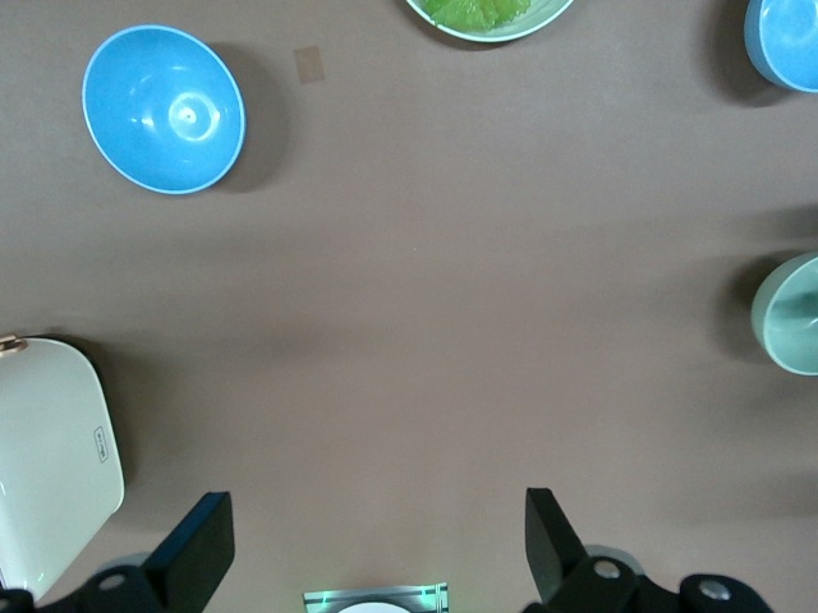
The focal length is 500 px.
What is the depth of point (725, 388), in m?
0.583
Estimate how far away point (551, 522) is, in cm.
12.6
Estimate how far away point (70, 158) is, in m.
0.479
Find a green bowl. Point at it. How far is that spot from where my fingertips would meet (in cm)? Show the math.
Where the fingertips would meet: pixel (381, 499), depth ≈ 16.4 cm
Green bowl: pixel (789, 313), depth ≈ 53.1 cm
Forward = object depth - fingertip depth = 53.1 - 16.4 = 36.7 cm
Right of the fingertips ≈ 41.7 cm
Down from the fingertips ≈ -6.1 cm
Distance = sqrt(forward^2 + right^2 + down^2) = sqrt(36.7^2 + 41.7^2 + (-6.1)^2) = 55.9 cm
